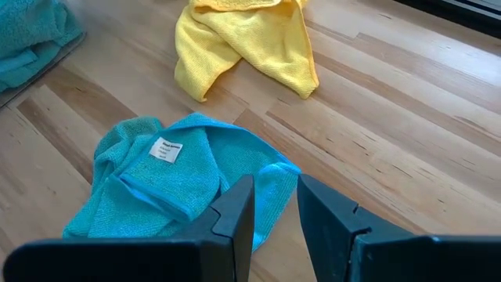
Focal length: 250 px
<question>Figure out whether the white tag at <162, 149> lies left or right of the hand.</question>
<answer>To reach the white tag at <162, 149>, the hand has to go left.</answer>
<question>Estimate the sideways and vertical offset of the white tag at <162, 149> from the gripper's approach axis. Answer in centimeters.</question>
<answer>The sideways and vertical offset from the gripper's axis to the white tag at <162, 149> is 10.5 cm to the left and 4.1 cm down.</answer>
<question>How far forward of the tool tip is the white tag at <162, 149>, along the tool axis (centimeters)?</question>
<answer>The approach depth from the fingertips to the white tag at <162, 149> is about 13.9 cm.</answer>
